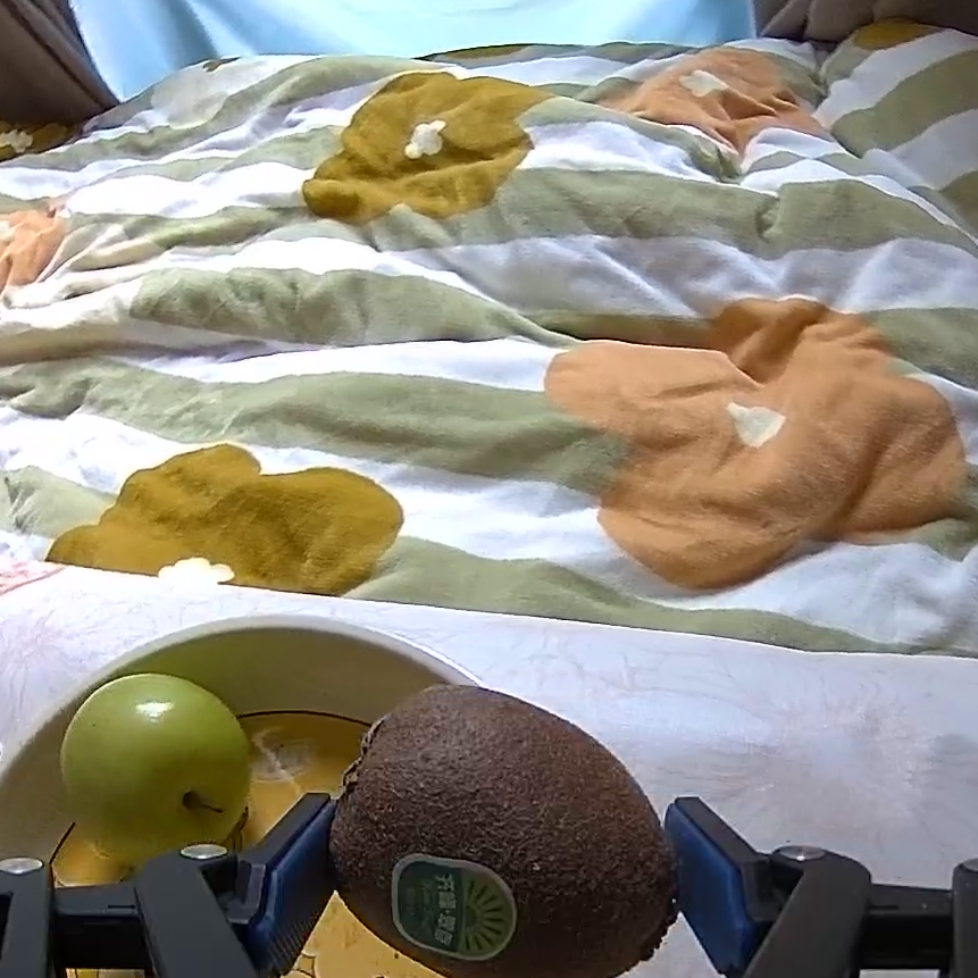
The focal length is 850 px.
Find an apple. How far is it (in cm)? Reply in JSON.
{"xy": [155, 767], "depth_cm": 20.4}
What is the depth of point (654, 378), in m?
0.552
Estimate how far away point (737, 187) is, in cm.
61.7
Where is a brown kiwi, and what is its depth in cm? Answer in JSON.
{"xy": [508, 841], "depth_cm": 11.5}
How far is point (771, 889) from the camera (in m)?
0.096
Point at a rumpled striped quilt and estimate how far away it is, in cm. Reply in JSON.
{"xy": [484, 367], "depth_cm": 57.8}
